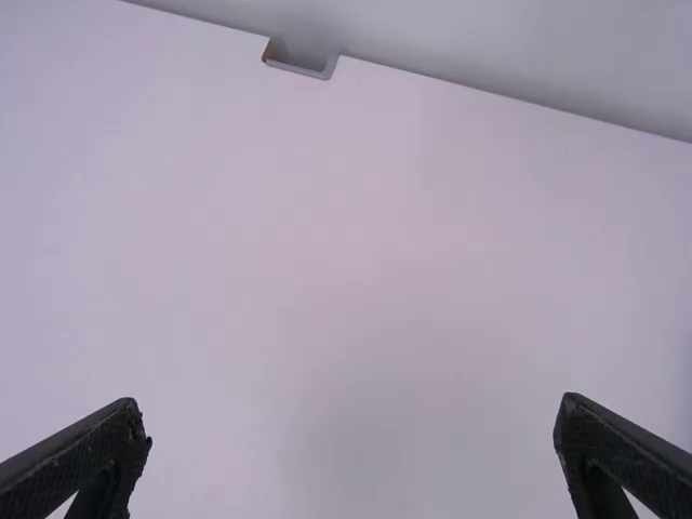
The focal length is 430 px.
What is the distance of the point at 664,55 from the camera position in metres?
0.325

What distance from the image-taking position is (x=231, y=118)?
355 mm

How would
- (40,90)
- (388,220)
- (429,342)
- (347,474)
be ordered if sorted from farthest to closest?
(40,90) → (388,220) → (429,342) → (347,474)

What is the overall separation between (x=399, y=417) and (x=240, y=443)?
107 millimetres

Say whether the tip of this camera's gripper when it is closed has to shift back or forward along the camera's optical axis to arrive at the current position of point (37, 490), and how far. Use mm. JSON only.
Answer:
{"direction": "back", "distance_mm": 30}

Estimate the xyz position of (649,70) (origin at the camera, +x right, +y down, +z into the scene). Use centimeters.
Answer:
(24.4, -15.7, 33.9)

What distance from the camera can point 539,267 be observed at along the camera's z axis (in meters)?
0.322

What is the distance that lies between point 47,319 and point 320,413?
0.673 ft

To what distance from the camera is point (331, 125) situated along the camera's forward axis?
35.6cm

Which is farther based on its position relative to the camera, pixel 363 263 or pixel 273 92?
pixel 273 92

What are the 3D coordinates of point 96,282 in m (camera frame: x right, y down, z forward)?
(-0.183, 0.013, 0.308)

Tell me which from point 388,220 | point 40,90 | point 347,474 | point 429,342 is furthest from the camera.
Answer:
point 40,90

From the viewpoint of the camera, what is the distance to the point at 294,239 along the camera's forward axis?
1.059 feet

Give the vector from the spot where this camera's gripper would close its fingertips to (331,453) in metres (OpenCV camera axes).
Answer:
(-0.011, 0.089, 0.182)

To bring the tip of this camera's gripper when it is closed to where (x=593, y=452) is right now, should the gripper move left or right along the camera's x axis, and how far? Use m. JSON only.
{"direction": "right", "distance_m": 0.046}

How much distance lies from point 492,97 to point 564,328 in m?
0.205

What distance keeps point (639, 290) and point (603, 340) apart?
5.1cm

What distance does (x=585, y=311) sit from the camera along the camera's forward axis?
31.2 centimetres

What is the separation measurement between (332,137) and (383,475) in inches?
10.11

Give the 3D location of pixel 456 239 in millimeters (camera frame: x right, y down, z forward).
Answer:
(84, -19, 327)

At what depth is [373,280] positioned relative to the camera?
1.033 ft

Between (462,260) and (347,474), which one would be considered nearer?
(347,474)

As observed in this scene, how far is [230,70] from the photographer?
0.371 meters

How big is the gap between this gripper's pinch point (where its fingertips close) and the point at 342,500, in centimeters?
20.9

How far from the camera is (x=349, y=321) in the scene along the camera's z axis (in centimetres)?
30.5

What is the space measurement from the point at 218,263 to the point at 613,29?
1.134 ft

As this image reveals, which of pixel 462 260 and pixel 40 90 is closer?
pixel 462 260
